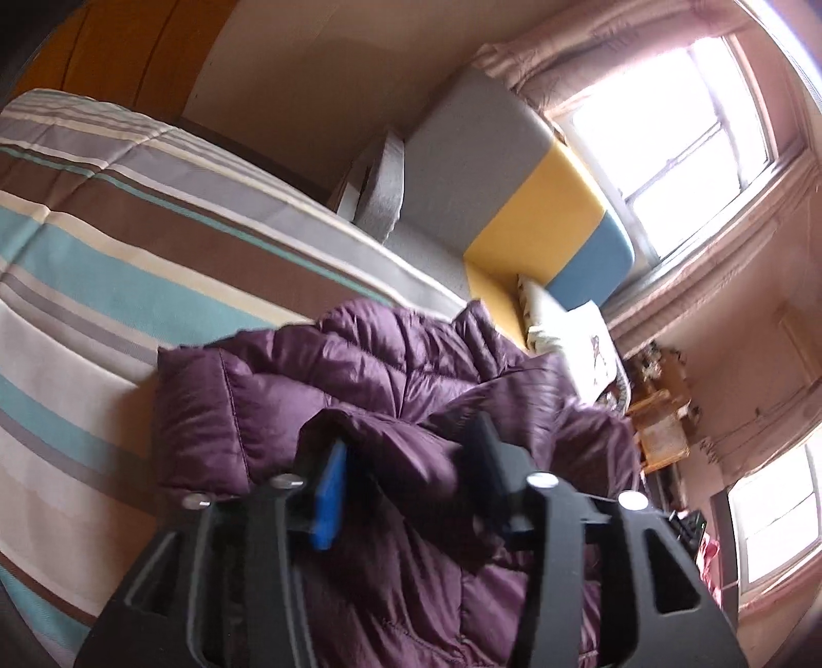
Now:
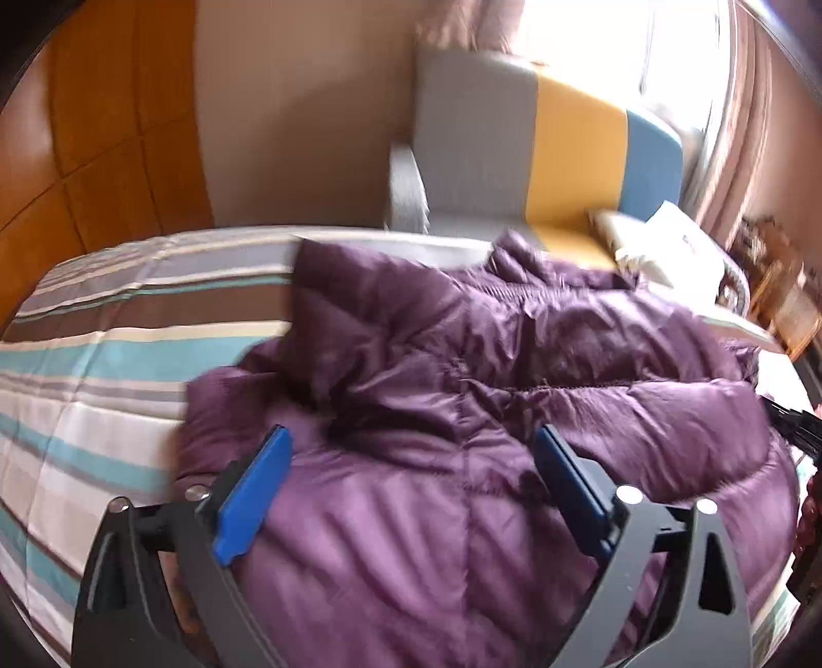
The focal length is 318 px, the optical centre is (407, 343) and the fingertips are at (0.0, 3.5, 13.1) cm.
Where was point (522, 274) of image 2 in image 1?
[483, 349]
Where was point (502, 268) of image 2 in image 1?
[469, 337]
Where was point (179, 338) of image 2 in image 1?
[146, 270]
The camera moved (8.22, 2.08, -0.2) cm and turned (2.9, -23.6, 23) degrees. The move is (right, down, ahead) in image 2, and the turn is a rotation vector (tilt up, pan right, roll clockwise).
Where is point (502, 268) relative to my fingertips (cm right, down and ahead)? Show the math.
Match in image 1: (469, 337)
Lens distortion: small
Without the rotation = (469, 337) rotated by (-2.9, 23.6, -23) degrees = (616, 296)
Disparity in x = 616 - 502 = 114 px
Pixels from centre = 616 - 407 = 209 px
Depth = (focal length × move right - pixels from centre × move ahead) / disparity = (318 × 8.22 - 209 × (-0.2)) / 114 = (2613.96 - (-41.8)) / 114 = 2655.76 / 114 = 23.3 cm
Right of the camera ≈ 7.3 cm
Down from the camera ≈ -5.7 cm
From the fingertips = (right, down, depth) - fingertips = (7.3, -5.7, 23.3) - (0.0, 3.5, 13.1) = (7.3, -9.2, 10.2) cm
Between the fingers? no
